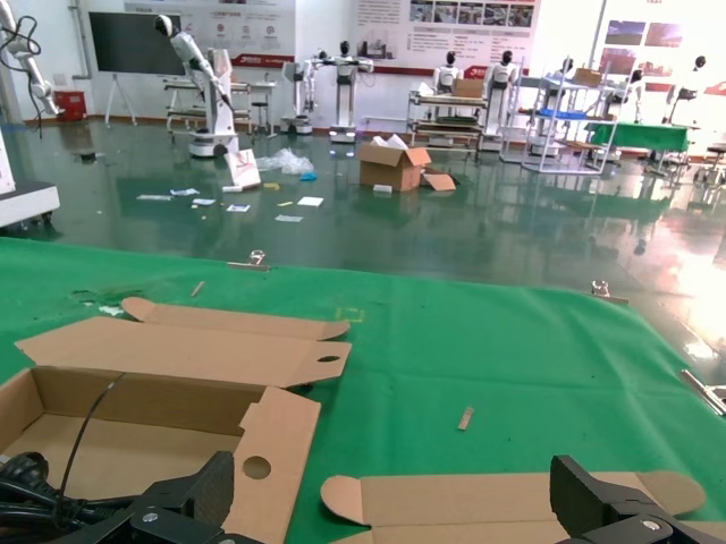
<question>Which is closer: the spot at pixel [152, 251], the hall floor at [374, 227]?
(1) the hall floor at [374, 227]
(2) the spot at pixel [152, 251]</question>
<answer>(2) the spot at pixel [152, 251]</answer>
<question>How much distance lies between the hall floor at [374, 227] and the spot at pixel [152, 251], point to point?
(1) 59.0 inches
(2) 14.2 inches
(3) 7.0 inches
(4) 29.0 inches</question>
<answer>(1) 59.0 inches</answer>
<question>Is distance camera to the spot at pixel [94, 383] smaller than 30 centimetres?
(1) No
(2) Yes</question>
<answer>(1) No</answer>
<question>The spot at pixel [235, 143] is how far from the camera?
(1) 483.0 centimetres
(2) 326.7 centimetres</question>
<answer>(1) 483.0 centimetres</answer>
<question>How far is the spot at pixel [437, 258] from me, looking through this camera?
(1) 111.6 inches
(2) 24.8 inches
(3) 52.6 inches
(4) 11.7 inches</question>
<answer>(1) 111.6 inches</answer>
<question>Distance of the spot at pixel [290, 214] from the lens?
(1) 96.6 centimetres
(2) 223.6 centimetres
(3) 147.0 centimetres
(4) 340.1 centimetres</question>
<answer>(4) 340.1 centimetres</answer>
